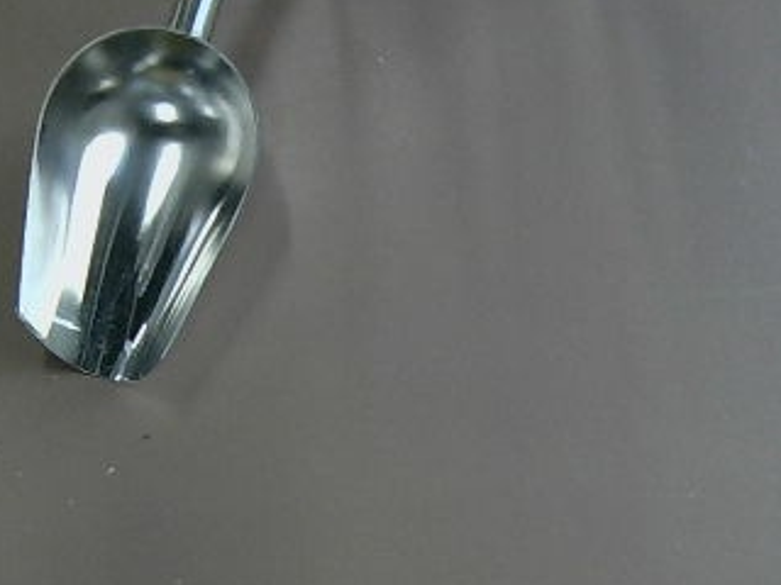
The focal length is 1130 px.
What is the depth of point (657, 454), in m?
0.470
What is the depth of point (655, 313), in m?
0.484
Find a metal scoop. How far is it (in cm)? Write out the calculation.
Location: (145, 142)
Endpoints: (67, 68), (257, 131)
Size in the image = √((257 - 67)² + (131 - 68)²) = 200 px
Real size ≈ 8.5 cm
Distance from the camera = focal length × real size / size in the image = 1130 × 8.5 / 200 = 48.0 cm
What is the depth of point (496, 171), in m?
0.501
